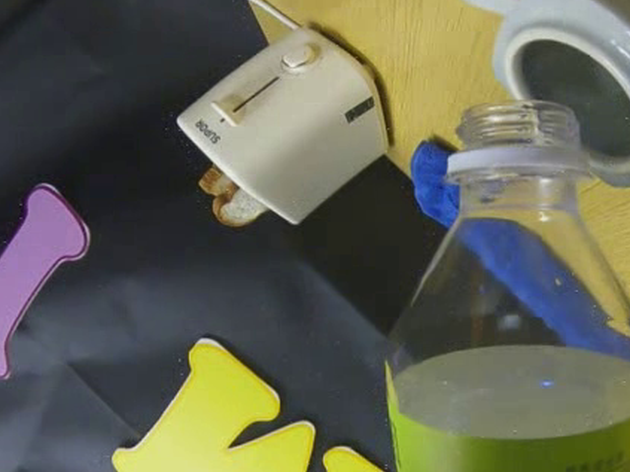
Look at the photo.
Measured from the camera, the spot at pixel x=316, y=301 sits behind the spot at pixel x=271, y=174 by 17.5 cm.
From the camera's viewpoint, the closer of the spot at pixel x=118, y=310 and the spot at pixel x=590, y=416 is the spot at pixel x=590, y=416.
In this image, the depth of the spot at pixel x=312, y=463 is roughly 56.7 cm.
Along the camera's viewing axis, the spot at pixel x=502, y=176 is 8.9 cm out.
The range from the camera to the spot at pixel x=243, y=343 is 59.5 cm.
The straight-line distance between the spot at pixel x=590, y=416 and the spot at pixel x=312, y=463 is 58.9 cm.
